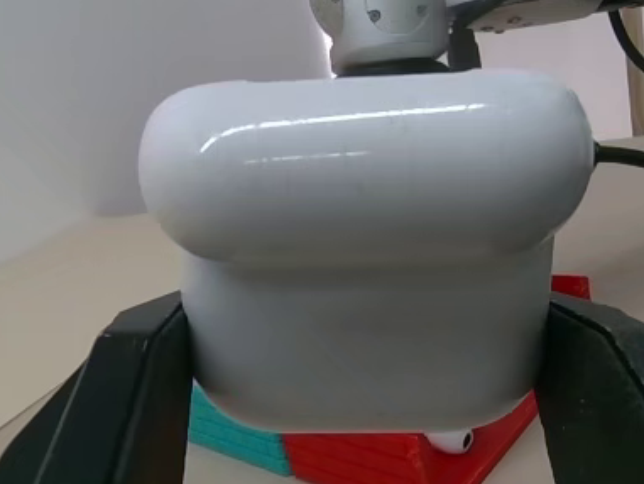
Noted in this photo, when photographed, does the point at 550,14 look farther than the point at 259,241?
Yes

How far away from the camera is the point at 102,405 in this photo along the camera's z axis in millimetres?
66

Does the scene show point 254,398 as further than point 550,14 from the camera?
No

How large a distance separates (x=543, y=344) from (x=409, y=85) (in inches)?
1.57

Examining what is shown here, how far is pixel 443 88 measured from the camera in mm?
76

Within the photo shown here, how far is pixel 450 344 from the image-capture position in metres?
0.09

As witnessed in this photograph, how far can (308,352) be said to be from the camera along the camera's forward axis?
0.289 ft

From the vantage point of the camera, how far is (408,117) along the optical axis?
2.92 inches

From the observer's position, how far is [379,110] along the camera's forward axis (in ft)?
0.24

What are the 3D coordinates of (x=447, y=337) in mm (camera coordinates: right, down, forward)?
(16, 12, 87)

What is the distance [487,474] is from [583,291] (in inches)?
4.49

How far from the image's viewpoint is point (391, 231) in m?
0.08

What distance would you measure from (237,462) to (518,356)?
0.22 m

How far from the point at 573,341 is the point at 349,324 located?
28 mm

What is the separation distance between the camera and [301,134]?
0.07 metres

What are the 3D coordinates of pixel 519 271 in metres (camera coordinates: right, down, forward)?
(0.024, 0.004, 0.083)

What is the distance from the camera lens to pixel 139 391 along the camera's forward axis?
6.9 cm

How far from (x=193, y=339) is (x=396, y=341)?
0.090ft

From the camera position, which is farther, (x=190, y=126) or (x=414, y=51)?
(x=414, y=51)

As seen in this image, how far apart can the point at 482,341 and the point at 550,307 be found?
1.1 cm

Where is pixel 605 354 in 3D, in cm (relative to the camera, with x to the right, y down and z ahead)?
(3.2, 1.3, 7.5)
